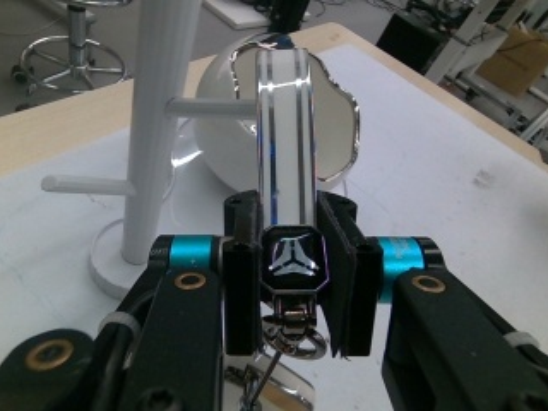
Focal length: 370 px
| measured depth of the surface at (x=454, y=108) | 67 cm |
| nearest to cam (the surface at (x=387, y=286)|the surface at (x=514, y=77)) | the surface at (x=387, y=286) |
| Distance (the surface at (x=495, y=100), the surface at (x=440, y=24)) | 99 cm |
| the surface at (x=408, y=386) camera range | 7 cm |
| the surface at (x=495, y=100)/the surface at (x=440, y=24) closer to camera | the surface at (x=440, y=24) |
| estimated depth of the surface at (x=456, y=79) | 293 cm |
